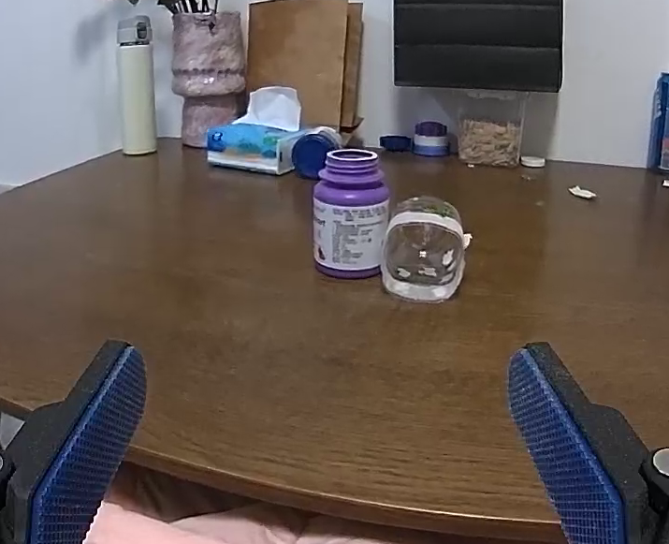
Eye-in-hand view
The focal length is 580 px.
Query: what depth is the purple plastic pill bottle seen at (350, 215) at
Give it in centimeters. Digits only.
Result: 45.9
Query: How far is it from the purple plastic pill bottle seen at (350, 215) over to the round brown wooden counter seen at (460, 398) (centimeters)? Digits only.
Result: 18.9
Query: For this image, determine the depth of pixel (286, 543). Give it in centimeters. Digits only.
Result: 28.3
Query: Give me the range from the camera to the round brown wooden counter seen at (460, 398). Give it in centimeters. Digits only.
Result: 32.7
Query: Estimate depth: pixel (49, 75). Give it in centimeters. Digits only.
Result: 113.7
